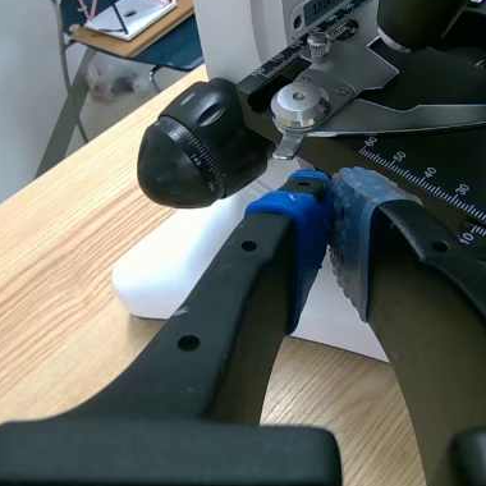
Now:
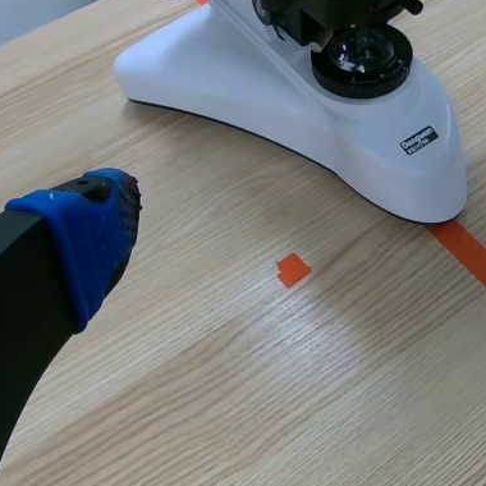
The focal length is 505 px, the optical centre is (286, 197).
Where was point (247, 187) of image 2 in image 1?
[337, 424]
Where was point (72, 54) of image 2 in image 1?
[36, 250]
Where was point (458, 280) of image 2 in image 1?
out of view
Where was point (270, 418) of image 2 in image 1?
out of view
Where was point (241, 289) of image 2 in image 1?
out of view
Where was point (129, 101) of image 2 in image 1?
[134, 317]
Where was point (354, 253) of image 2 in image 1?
out of view
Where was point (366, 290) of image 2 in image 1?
out of view
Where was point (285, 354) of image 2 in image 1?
out of view
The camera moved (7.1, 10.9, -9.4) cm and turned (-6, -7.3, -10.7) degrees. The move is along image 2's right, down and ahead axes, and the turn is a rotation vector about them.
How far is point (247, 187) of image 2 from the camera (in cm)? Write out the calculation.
In image 1: (337, 424)
Lens distortion: small
Corrected for the turn = (337, 424) rotated by (6, 7.3, 10.7) degrees = (362, 377)
Parallax in y = 377 - 187 = 190 px
Pixels from centre = 377 - 197 = 180 px
Depth = (focal length * move down - pixels from centre * move ahead) / parallax = (505 * 10.9 - 180 * (-9.4)) / 190 = (5504.5 - (-1692)) / 190 = 7196.5 / 190 = 37.9 cm
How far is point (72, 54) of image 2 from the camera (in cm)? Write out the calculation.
In image 1: (36, 250)
Lens distortion: small
Corrected for the turn = (36, 250) rotated by (6, 7.3, 10.7) degrees = (111, 157)
Parallax in y = 157 - 54 = 103 px
Pixels from centre = 157 - 197 = -40 px
Depth = (focal length * move down - pixels from centre * move ahead) / parallax = (505 * 10.9 - (-40) * (-9.4)) / 103 = (5504.5 - 376) / 103 = 5128.5 / 103 = 49.8 cm
